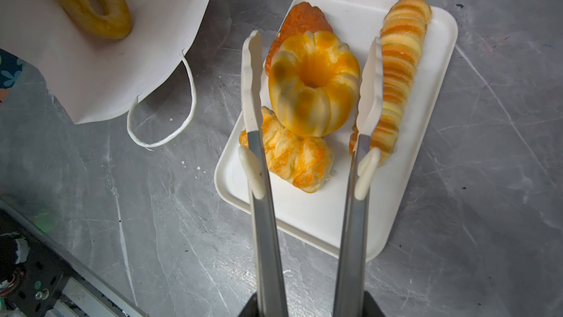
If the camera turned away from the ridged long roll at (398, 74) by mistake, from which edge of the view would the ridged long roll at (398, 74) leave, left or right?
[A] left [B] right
B
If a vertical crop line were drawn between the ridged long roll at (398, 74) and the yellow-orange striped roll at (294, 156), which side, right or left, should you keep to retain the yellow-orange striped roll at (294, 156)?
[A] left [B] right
A
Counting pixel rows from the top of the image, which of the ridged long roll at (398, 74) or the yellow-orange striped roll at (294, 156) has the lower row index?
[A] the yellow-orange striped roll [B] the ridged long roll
B
